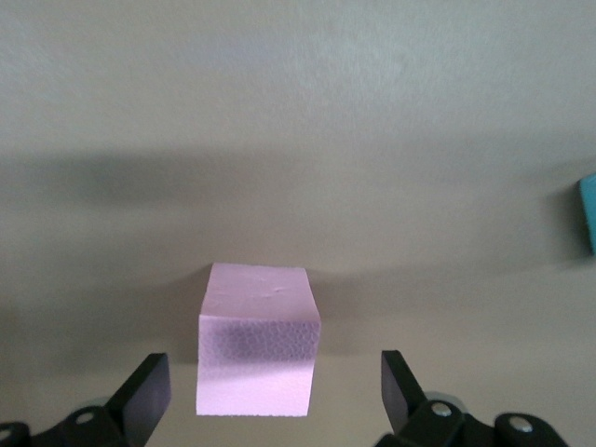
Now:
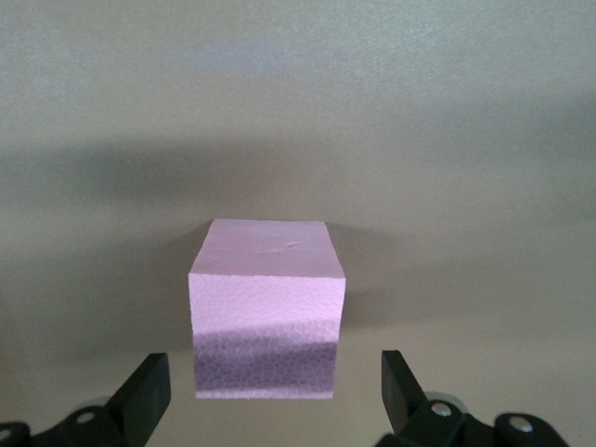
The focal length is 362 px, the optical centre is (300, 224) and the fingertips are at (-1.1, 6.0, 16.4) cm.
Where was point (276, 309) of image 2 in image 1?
[267, 345]
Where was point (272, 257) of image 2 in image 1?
[263, 301]
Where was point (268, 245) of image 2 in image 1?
[260, 290]
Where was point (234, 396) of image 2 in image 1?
[228, 413]
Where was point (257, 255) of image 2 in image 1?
[251, 299]
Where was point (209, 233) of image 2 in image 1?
[211, 277]
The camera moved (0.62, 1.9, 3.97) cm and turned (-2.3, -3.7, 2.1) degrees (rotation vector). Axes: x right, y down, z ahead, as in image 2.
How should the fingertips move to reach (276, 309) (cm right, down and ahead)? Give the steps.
In image 1: (267, 345)
Lens distortion: small
With the camera's turn undone = (267, 345) rotated by (2.3, 3.7, -2.1) degrees = (295, 329)
Shift in y = 329 - 309 = 20 px
Pixels from centre = 329 - 224 = 105 px
Depth = (focal length × move down - pixels from centre × move ahead) / shift = (362 × 1.9 - 105 × 3.97) / 20 = (687.8 - 416.85) / 20 = 270.95 / 20 = 13.5 cm
Right of the camera = (x - centre x) × depth / focal length = (276 - 300) × 13.5 / 362 = -0.9 cm
Down from the camera = (y - centre y) × depth / focal length = (309 - 224) × 13.5 / 362 = 3.2 cm
Offset = (right, down, depth) - fingertips = (-0.9, 3.2, 13.5) - (-1.1, 6.0, 16.4) = (0.2, -2.8, -2.9) cm
Between the fingers? no
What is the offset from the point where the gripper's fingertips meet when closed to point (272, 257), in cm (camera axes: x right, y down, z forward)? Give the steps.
In image 1: (263, 301)
Lens distortion: small
With the camera's turn undone = (263, 301) rotated by (2.3, 3.7, -2.1) degrees = (289, 286)
Shift in y = 286 - 257 = 29 px
Pixels from centre = 286 - 224 = 62 px
Depth = (focal length × move down - pixels from centre × move ahead) / shift = (362 × 1.9 - 62 × 3.97) / 29 = (687.8 - 246.14) / 29 = 441.66 / 29 = 15.2 cm
Right of the camera = (x - centre x) × depth / focal length = (272 - 300) × 15.2 / 362 = -1.2 cm
Down from the camera = (y - centre y) × depth / focal length = (257 - 224) × 15.2 / 362 = 1.4 cm
Offset = (right, down, depth) - fingertips = (-1.2, 1.4, 15.2) - (-1.1, 6.0, 16.4) = (-0.1, -4.6, -1.2) cm
Between the fingers? no
